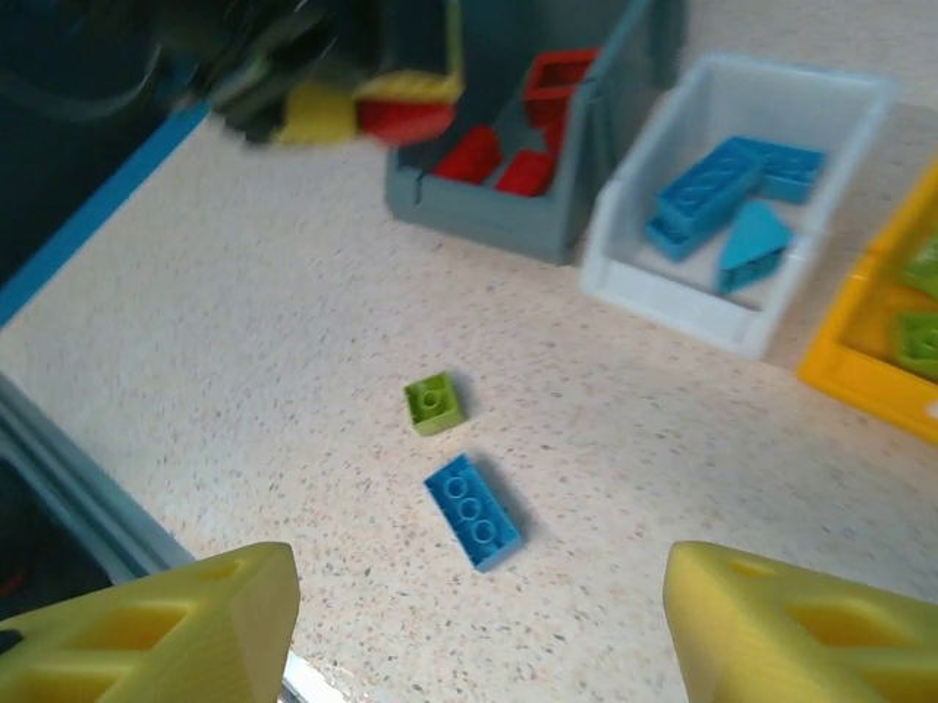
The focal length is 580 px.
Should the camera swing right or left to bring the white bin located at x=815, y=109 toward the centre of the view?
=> Right
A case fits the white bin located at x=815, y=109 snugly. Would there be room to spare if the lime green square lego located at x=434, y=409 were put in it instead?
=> Yes
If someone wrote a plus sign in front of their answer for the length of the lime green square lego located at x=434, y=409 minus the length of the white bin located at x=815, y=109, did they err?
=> Yes
